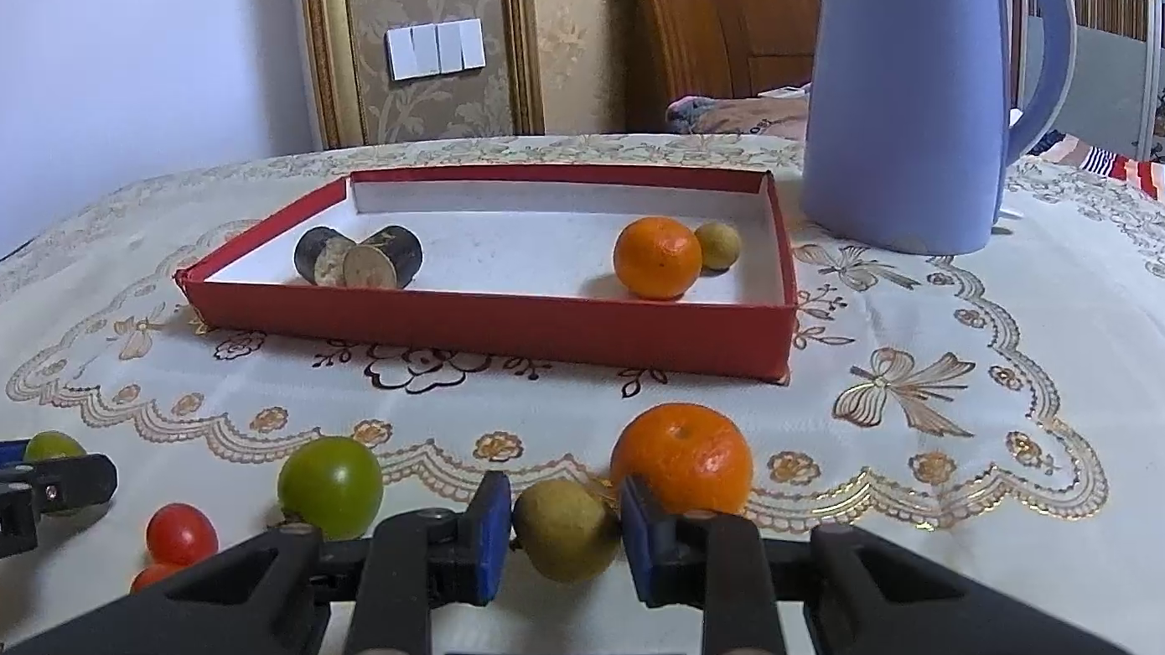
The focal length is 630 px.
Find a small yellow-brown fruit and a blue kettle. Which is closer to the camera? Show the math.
Small yellow-brown fruit: at (566, 541), depth ≈ 13.4 cm
Blue kettle: at (910, 80), depth ≈ 32.6 cm
Compare the depths: 13.4 < 32.6
Answer: small yellow-brown fruit
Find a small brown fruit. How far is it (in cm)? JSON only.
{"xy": [717, 245], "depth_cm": 33.2}
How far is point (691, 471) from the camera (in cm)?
17.3
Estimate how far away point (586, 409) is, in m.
0.248
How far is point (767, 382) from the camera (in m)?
0.254
